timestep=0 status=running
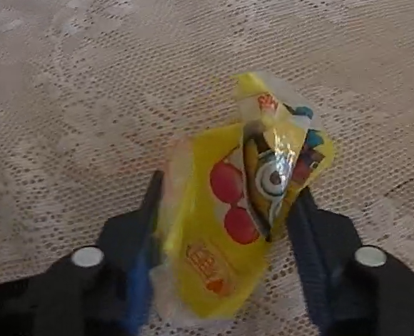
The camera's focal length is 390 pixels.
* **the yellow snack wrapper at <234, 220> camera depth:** 0.101 metres
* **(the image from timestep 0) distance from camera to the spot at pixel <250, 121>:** 0.099 metres
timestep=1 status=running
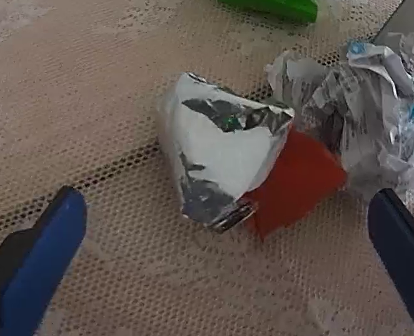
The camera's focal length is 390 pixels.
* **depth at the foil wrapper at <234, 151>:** 0.110 metres
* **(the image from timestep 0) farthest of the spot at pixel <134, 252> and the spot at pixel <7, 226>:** the spot at pixel <7, 226>
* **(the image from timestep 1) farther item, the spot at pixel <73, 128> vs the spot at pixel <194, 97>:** the spot at pixel <73, 128>
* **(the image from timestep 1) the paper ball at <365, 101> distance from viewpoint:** 0.117 metres
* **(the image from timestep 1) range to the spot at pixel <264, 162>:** 0.110 metres
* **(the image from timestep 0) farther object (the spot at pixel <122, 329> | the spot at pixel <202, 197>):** the spot at pixel <202, 197>
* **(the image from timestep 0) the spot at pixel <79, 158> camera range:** 0.139 metres
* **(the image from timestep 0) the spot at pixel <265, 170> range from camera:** 0.099 metres
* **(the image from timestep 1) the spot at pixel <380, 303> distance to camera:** 0.140 metres
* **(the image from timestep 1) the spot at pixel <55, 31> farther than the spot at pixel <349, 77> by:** 0.037 metres
